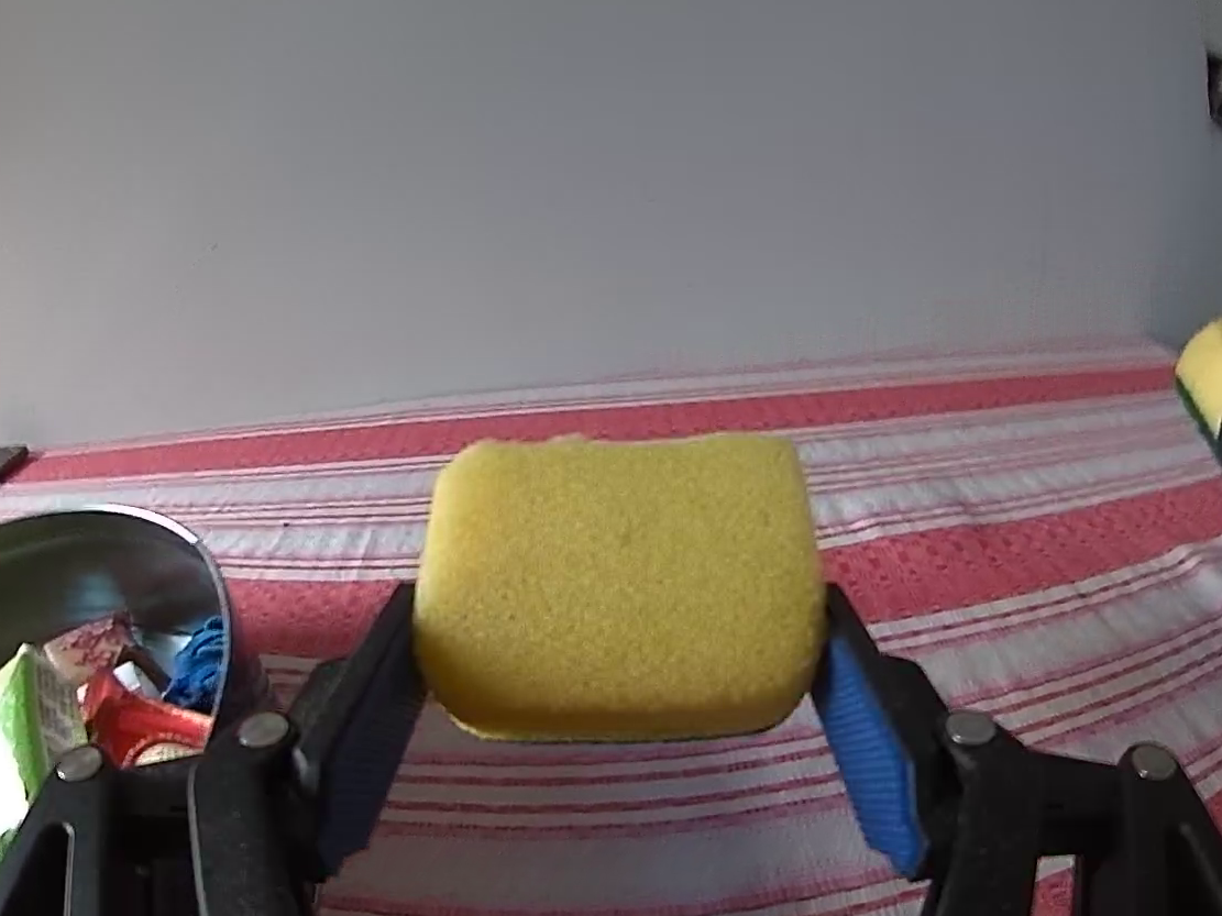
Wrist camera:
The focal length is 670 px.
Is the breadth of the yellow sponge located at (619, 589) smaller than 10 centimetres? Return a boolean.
True

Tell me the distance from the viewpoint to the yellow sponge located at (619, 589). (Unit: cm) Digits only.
10.1

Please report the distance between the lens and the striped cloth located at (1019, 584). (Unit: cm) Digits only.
23.6

